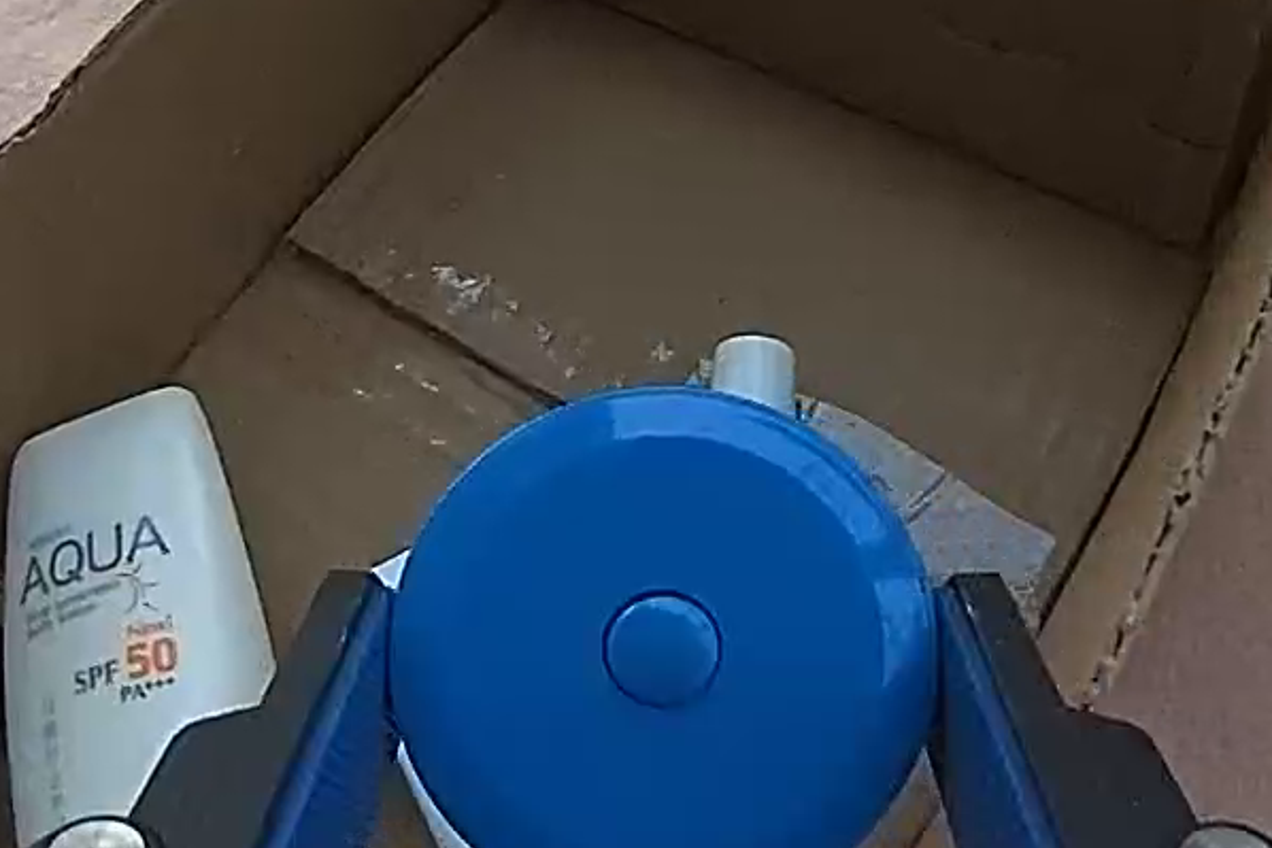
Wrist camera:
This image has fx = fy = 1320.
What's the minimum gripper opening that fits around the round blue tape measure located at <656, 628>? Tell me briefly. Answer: 0.047 m or so.
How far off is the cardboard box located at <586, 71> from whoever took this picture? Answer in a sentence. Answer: It's 0.257 m away.
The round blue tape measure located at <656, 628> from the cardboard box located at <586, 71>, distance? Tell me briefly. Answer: Around 0.165 m, point to point.
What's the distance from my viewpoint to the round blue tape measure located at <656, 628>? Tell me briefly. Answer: Looks like 0.107 m.
